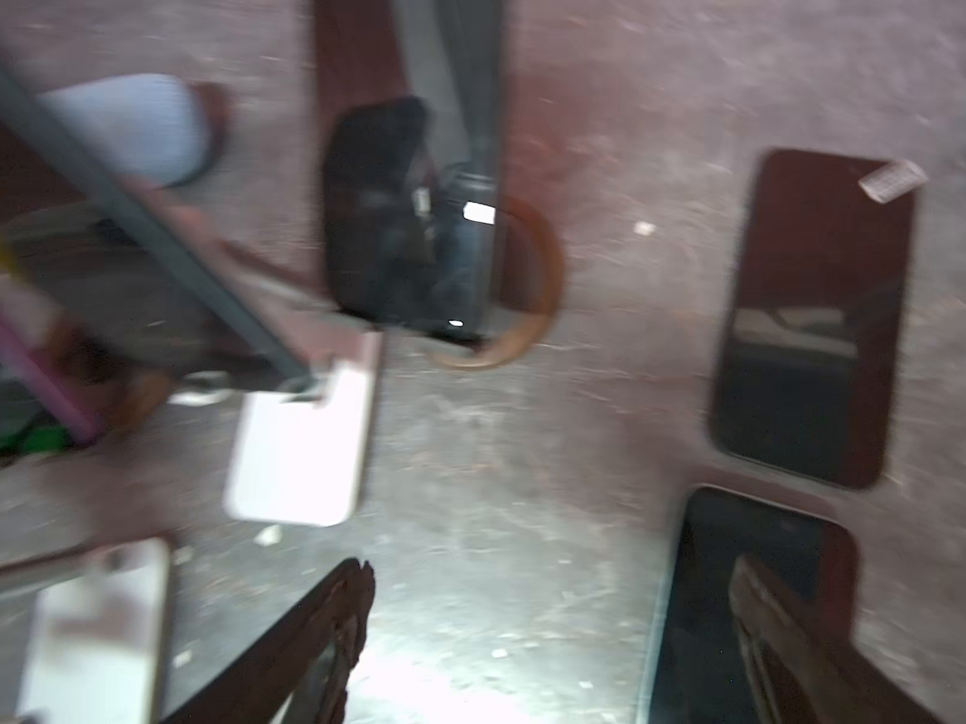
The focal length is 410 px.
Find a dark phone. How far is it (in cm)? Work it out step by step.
Location: (804, 381)
Edge pixels: (792, 472), (834, 155)
Size in pixels = sqrt((834 - 792)^2 + (472 - 155)^2) = 320 px
Actual size: about 14.8 cm
Distance from the camera = focal length * actual size / size in pixels = 410 * 14.8 / 320 = 19.0 cm
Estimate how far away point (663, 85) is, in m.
0.235
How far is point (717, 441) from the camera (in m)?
0.183
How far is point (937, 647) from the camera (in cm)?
15.8
